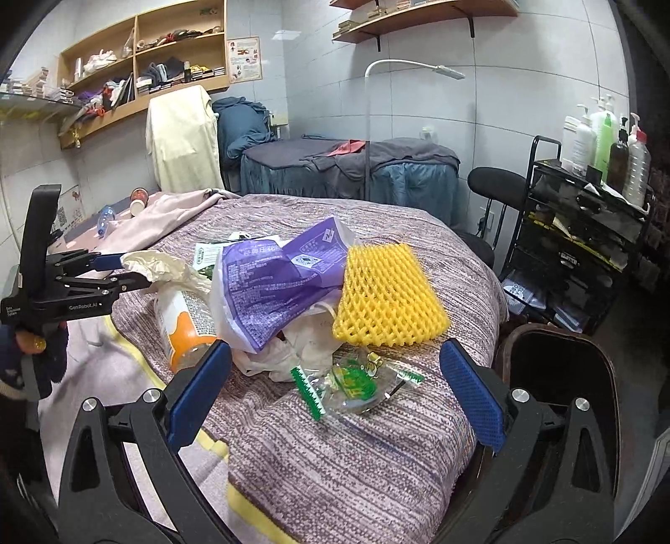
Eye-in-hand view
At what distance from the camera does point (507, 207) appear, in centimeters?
85.3

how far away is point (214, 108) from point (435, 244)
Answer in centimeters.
261.3

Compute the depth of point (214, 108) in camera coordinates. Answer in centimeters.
194.9

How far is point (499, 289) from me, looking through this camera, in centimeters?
34.0

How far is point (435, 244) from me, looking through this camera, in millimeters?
323

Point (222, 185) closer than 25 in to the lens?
No

